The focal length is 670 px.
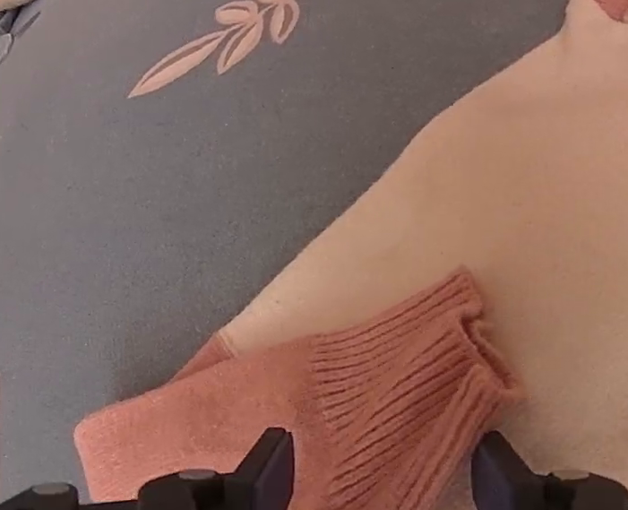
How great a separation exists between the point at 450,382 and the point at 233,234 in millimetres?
136

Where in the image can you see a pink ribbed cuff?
(408, 401)

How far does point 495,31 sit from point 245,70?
5.34 inches

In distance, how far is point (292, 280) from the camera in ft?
0.747

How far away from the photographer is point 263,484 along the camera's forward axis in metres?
0.114

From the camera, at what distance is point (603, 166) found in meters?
0.181

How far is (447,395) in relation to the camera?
0.160 meters

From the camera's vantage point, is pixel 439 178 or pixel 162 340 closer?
pixel 439 178

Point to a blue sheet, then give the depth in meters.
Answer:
(76, 185), 0.372 meters

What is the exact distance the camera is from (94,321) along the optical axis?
297 millimetres

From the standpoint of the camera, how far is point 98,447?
197 millimetres

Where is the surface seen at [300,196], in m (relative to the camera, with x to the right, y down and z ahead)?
(-0.005, -0.023, 0.262)

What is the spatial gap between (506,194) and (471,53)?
8.4 cm

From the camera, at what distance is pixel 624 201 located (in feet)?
0.568

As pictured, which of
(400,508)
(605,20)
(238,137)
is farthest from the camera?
(238,137)

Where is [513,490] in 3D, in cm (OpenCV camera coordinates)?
(3.2, 3.8, 10.0)

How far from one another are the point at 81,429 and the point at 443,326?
0.120m

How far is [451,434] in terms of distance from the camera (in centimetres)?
15.2

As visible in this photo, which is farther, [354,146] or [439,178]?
[354,146]
